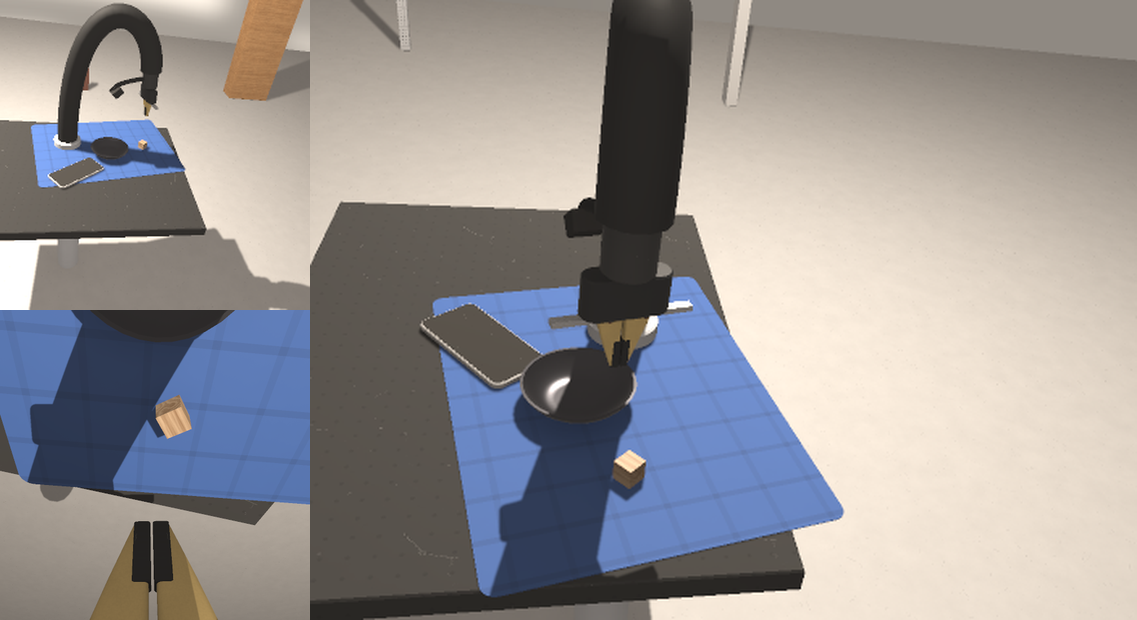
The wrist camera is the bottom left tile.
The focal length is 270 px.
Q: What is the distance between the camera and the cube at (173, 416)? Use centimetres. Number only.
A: 22.1
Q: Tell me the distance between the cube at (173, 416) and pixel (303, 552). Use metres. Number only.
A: 1.597
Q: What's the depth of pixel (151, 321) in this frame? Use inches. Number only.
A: 7.1
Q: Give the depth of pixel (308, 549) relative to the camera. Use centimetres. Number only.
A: 147.3
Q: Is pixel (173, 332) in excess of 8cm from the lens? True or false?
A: true
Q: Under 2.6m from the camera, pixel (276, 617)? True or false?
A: true
